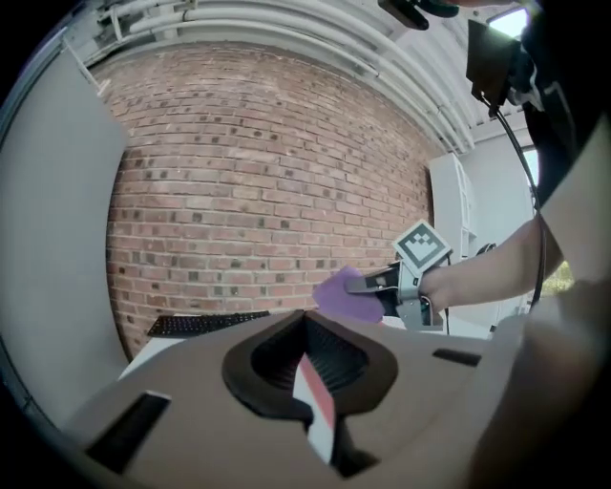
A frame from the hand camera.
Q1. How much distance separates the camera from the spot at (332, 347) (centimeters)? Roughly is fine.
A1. It's about 7cm away.

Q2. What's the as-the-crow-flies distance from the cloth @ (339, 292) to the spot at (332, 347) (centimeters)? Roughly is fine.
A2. Somewhere around 22cm.

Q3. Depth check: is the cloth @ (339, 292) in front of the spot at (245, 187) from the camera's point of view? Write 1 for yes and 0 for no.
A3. 1

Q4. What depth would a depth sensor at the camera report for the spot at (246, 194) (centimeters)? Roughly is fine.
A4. 56cm, roughly.

